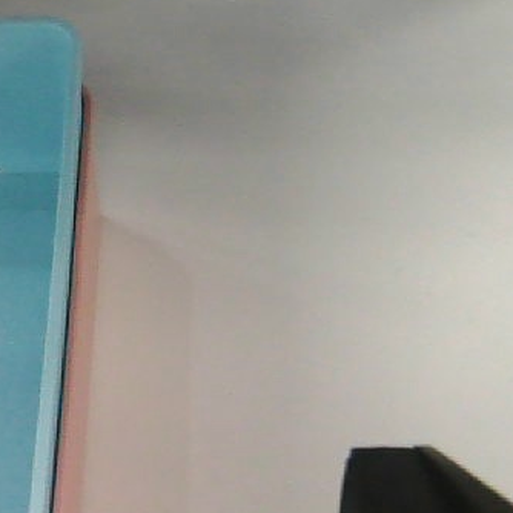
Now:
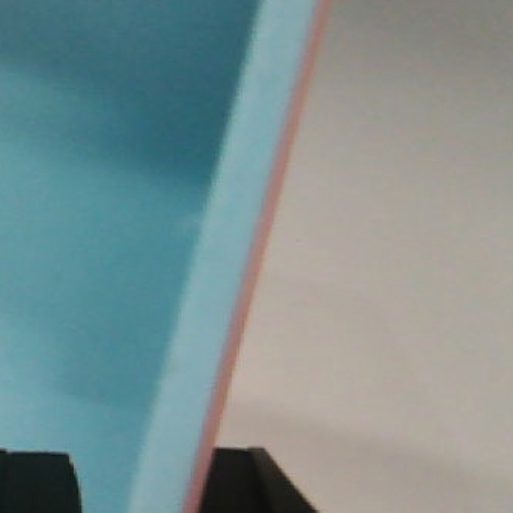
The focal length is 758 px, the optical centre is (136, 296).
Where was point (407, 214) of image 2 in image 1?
[151, 354]
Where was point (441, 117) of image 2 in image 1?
[164, 259]
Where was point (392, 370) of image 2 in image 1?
[164, 509]
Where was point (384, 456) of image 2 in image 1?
out of view
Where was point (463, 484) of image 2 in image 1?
out of view
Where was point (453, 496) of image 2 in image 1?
out of view
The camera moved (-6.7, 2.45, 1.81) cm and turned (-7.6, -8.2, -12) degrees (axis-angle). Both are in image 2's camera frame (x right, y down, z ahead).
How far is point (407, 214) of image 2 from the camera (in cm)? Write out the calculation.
Same point in image 1: (151, 354)
Lens distortion: small
With the camera's turn undone = (151, 354) rotated by (7.6, 8.2, 12) degrees = (258, 267)
Disparity in x = 258 - 407 = -149 px
Pixels from centre = 258 - 136 = 122 px
Depth = (focal length × move right - pixels from centre × move ahead) / disparity = (758 × (-6.7) - 122 × 1.81) / (-149) = (-5078.6 - 220.82) / (-149) = -5299.42 / (-149) = 35.6 cm
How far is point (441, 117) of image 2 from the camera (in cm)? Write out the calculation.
Same point in image 1: (164, 259)
Lens distortion: small
With the camera's turn undone = (164, 259) rotated by (7.6, 8.2, 12) degrees = (293, 175)
Disparity in x = 293 - 441 = -148 px
Pixels from centre = 293 - 136 = 157 px
Depth = (focal length × move right - pixels from centre × move ahead) / disparity = (758 × (-6.7) - 157 × 1.81) / (-148) = (-5078.6 - 284.17) / (-148) = -5362.77 / (-148) = 36.2 cm
